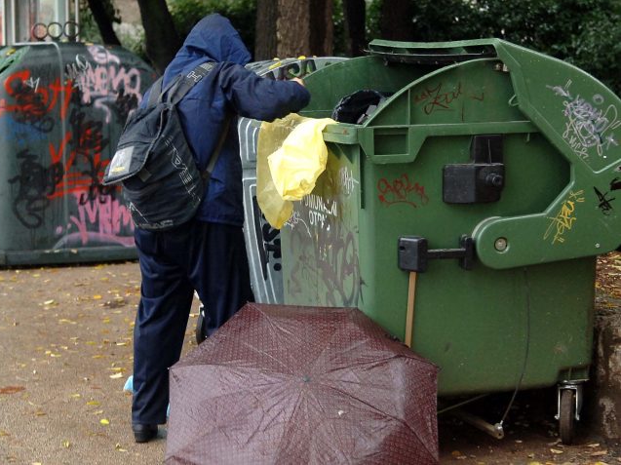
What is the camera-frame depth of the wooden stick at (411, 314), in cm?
402.0
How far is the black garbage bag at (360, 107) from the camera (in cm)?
460.5
